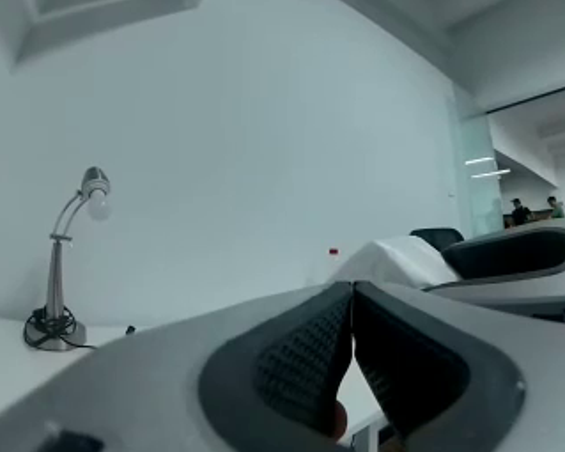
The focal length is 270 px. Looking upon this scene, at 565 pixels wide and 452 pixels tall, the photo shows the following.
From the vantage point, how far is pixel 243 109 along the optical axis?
949 mm

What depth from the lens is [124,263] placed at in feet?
2.608

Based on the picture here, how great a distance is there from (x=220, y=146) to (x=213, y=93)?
0.198 meters

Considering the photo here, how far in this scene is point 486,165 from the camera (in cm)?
195.8

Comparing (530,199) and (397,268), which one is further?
(530,199)

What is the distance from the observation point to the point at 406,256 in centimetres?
14.8

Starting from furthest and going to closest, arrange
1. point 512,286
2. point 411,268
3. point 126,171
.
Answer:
point 126,171 → point 411,268 → point 512,286

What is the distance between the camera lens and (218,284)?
3.041 feet

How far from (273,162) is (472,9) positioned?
2869mm

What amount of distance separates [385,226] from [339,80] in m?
0.784

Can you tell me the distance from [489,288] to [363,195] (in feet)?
3.866

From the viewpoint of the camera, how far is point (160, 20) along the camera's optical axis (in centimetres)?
78.0

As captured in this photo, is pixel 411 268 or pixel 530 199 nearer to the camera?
pixel 411 268

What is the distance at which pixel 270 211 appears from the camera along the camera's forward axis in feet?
3.322

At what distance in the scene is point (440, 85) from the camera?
5.522 feet

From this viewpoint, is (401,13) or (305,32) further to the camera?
(401,13)

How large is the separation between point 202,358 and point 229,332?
0.013m

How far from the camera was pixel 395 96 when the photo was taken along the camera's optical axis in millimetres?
1382

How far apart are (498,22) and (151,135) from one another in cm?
320.7

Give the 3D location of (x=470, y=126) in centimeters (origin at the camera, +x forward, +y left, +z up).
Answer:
(187.4, -165.8, 82.5)

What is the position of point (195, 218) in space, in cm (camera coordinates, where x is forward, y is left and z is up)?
(89.0, 28.0, 1.7)

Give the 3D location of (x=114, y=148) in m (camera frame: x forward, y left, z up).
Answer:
(0.765, 0.520, 0.207)

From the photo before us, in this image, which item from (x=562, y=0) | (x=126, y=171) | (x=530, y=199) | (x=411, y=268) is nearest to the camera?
(x=411, y=268)
